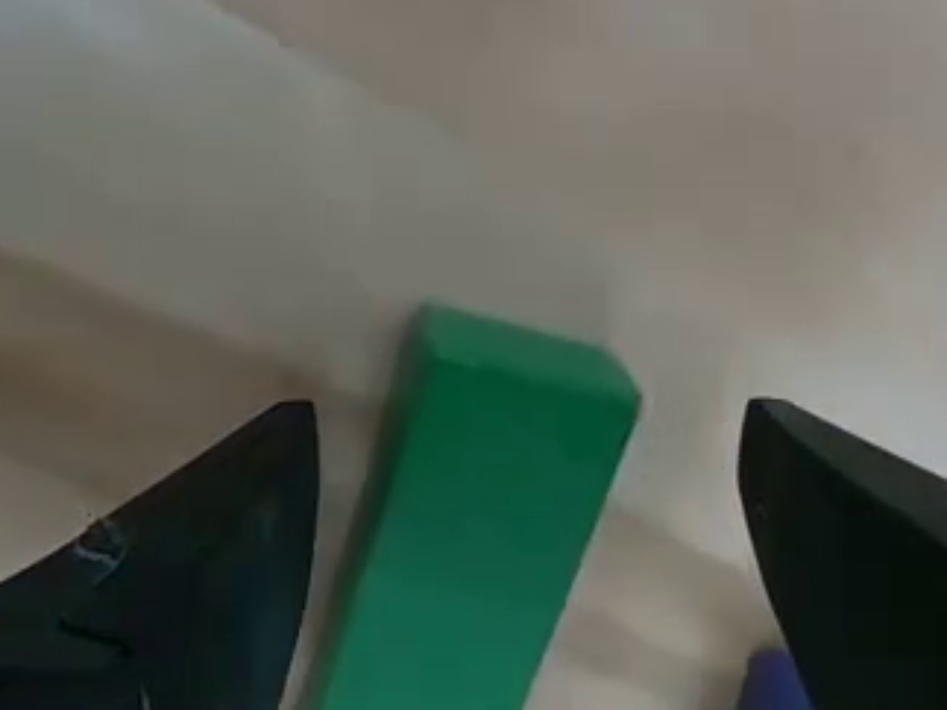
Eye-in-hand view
What left-right shift would put the TCP in line with the bar-shaped block seen at (482,541)? No need to be exact.
8 mm to the left.
Up-down offset from the TCP line to the bar-shaped block seen at (482,541), per the wrist camera? No need to be exact.
Should be 9 mm down.
